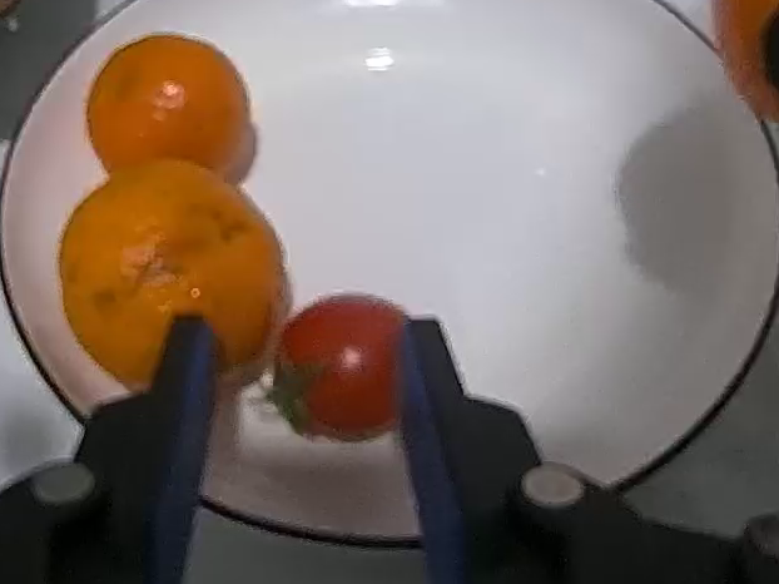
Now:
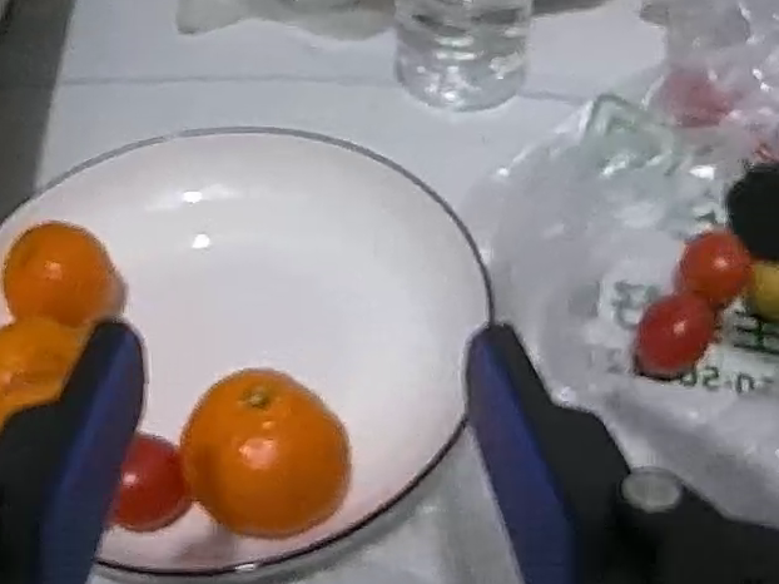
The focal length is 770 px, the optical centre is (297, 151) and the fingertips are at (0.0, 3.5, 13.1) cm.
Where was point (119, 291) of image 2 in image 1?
[251, 135]
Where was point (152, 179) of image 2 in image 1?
out of view
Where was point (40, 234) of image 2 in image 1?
[140, 53]
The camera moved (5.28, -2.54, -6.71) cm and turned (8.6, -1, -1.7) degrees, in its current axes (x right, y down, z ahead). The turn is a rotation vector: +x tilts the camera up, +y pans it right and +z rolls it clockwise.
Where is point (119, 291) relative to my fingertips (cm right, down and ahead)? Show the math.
In image 1: (251, 135)
Lens distortion: small
Corrected for the turn = (251, 135) rotated by (-8.6, 1, 1.7) degrees = (263, 250)
Shift in x = 263 - 119 = 144 px
Pixels from centre = 263 - 297 = -34 px
Depth = (focal length × move right - pixels from centre × move ahead) / shift = (770 × 5.28 - (-34) × (-6.71)) / 144 = (4065.6 - 228.14) / 144 = 3837.46 / 144 = 26.6 cm
Right of the camera ≈ -6.4 cm
Down from the camera ≈ 5.0 cm
Offset = (right, down, depth) - fingertips = (-6.4, 5.0, 26.6) - (0.0, 3.5, 13.1) = (-6.4, 1.5, 13.5) cm
Is that point where the fingertips would close? no
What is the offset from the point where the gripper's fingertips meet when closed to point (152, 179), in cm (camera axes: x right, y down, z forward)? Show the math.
In image 1: out of view, so can't triangulate
Estimated depth ≈ 29.2 cm
Right of the camera = (x - centre x) × depth / focal length = (152 - 297) × 29.2 / 770 = -5.5 cm
Down from the camera = (y - centre y) × depth / focal length = (179 - 151) × 29.2 / 770 = 1.1 cm
Offset = (right, down, depth) - fingertips = (-5.5, 1.1, 29.2) - (0.0, 3.5, 13.1) = (-5.5, -2.4, 16.1) cm
Is that point where the fingertips would close? no
